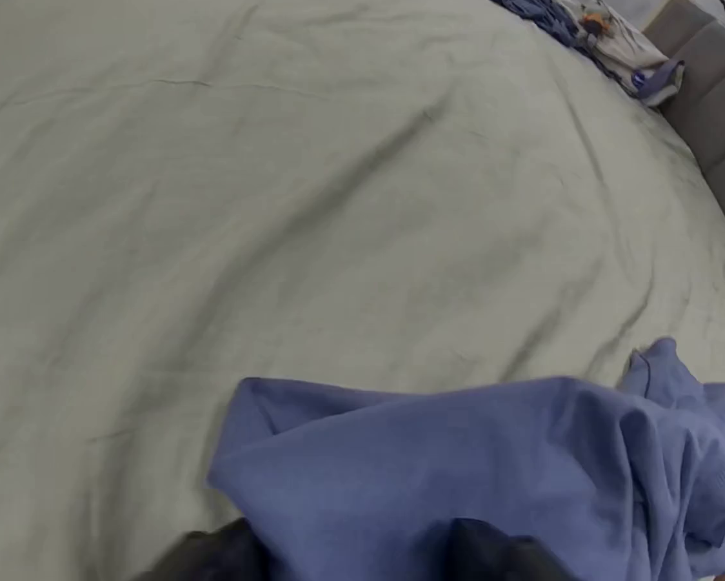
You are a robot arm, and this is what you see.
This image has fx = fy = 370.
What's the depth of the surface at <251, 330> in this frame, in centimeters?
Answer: 13.6 cm
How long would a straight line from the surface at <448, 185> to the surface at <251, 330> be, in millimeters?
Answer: 142 mm
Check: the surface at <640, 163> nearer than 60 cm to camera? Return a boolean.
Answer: true
